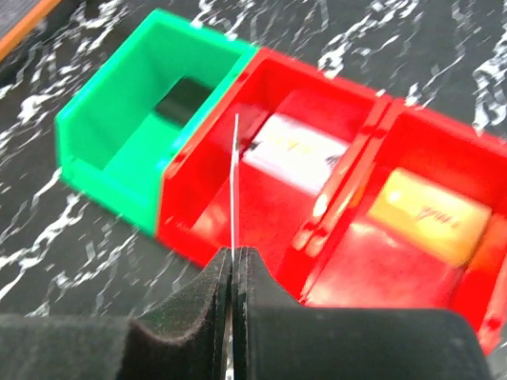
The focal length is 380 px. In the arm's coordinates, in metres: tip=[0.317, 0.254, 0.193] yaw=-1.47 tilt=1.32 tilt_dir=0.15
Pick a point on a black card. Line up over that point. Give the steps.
Black card: pixel (183, 103)
Going straight down, the gripper lands at: (276, 322)
Error right in the image ≈ -0.092 m
Error up in the image ≈ 0.227 m
Image right, in the arm's axes = (cos(yaw), sin(yaw)) = (cos(-1.47), sin(-1.47)) = (0.101, -0.995)
Image up, in the arm's axes = (-sin(yaw), cos(yaw)) = (0.995, 0.101)
Move = error right × image right + error up × image up = -0.092 × (0.101, -0.995) + 0.227 × (0.995, 0.101) = (0.217, 0.114) m
New position = tip + move = (0.317, 0.254) + (0.217, 0.114) = (0.534, 0.368) m
Length of the move = √(0.217² + 0.114²) = 0.245 m
Already lined up (within 0.02 m)? 0.245 ≥ 0.02, so no
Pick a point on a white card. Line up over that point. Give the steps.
White card: pixel (293, 151)
Going straight down, the gripper lands at: (276, 322)
Error right in the image ≈ 0.022 m
Error up in the image ≈ 0.155 m
Image right, in the arm's axes = (cos(yaw), sin(yaw)) = (cos(-1.47), sin(-1.47)) = (0.101, -0.995)
Image up, in the arm's axes = (-sin(yaw), cos(yaw)) = (0.995, 0.101)
Move = error right × image right + error up × image up = 0.022 × (0.101, -0.995) + 0.155 × (0.995, 0.101) = (0.156, -0.006) m
New position = tip + move = (0.317, 0.254) + (0.156, -0.006) = (0.473, 0.248) m
Length of the move = √(0.156² + (-0.006)²) = 0.156 m
Already lined up (within 0.02 m)? 0.156 ≥ 0.02, so no
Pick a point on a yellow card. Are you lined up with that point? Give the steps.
Yellow card: pixel (431, 213)
Going straight down, the gripper lands at: (276, 322)
Error right in the image ≈ 0.135 m
Error up in the image ≈ 0.084 m
Image right, in the arm's axes = (cos(yaw), sin(yaw)) = (cos(-1.47), sin(-1.47)) = (0.101, -0.995)
Image up, in the arm's axes = (-sin(yaw), cos(yaw)) = (0.995, 0.101)
Move = error right × image right + error up × image up = 0.135 × (0.101, -0.995) + 0.084 × (0.995, 0.101) = (0.097, -0.126) m
New position = tip + move = (0.317, 0.254) + (0.097, -0.126) = (0.414, 0.128) m
Length of the move = √(0.097² + (-0.126)²) = 0.159 m
Lined up (within 0.02 m)? 0.159 ≥ 0.02, so no
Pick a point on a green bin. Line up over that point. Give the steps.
Green bin: pixel (112, 133)
Going straight down, the gripper lands at: (276, 322)
Error right in the image ≈ -0.155 m
Error up in the image ≈ 0.181 m
Image right, in the arm's axes = (cos(yaw), sin(yaw)) = (cos(-1.47), sin(-1.47)) = (0.101, -0.995)
Image up, in the arm's axes = (-sin(yaw), cos(yaw)) = (0.995, 0.101)
Move = error right × image right + error up × image up = -0.155 × (0.101, -0.995) + 0.181 × (0.995, 0.101) = (0.164, 0.173) m
New position = tip + move = (0.317, 0.254) + (0.164, 0.173) = (0.481, 0.427) m
Length of the move = √(0.164² + 0.173²) = 0.238 m
Already lined up (within 0.02 m)? 0.238 ≥ 0.02, so no
